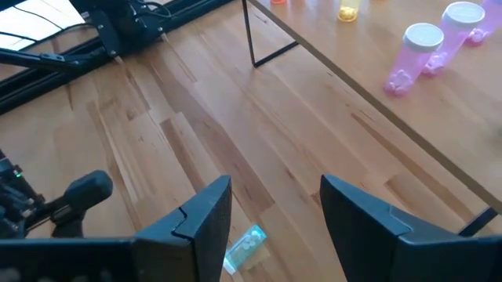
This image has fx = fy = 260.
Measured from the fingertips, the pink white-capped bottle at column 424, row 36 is 17.3 cm away.
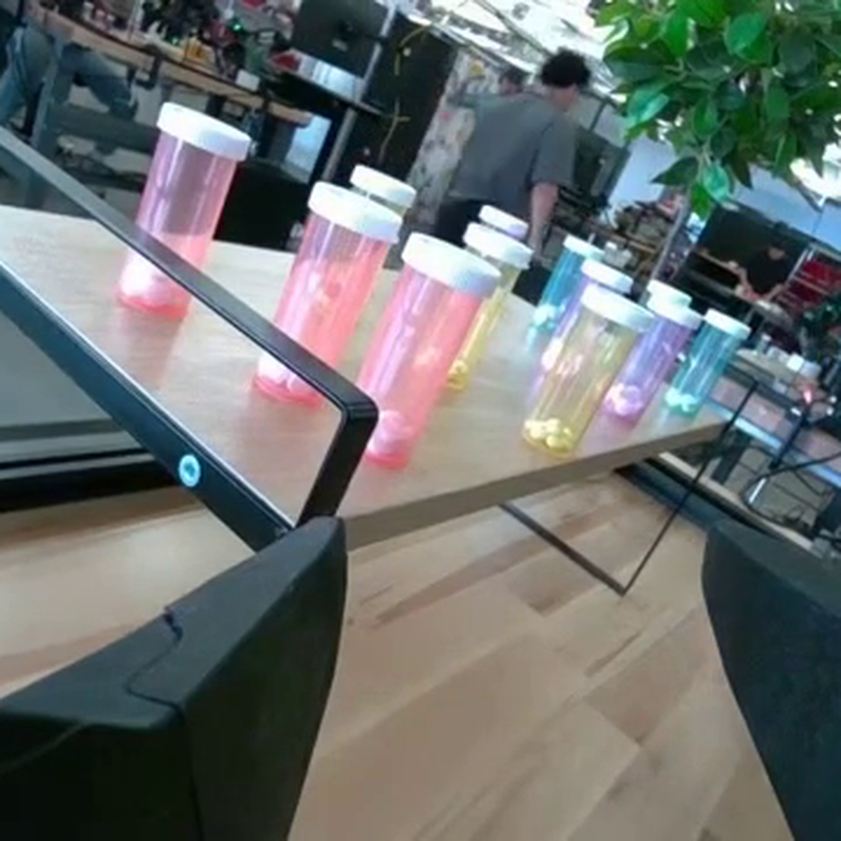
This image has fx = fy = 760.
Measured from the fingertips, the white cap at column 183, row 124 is 18.5 cm away.
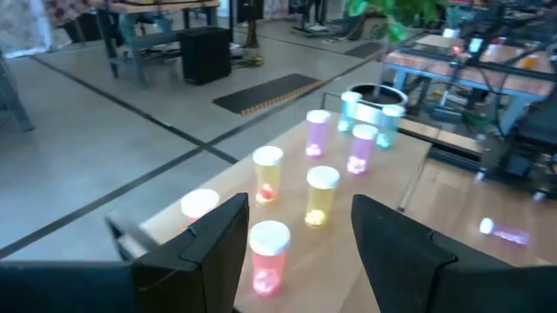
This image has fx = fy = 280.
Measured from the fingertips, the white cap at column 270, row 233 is 9.5 cm away.
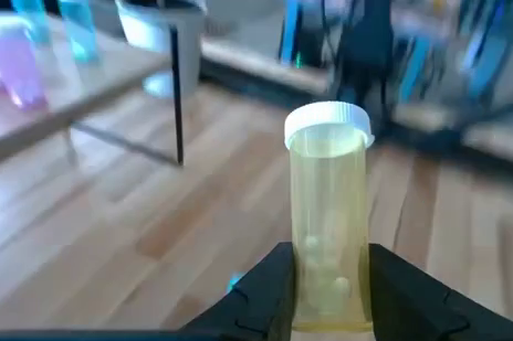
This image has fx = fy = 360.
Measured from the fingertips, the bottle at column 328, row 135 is 3.8 cm away.
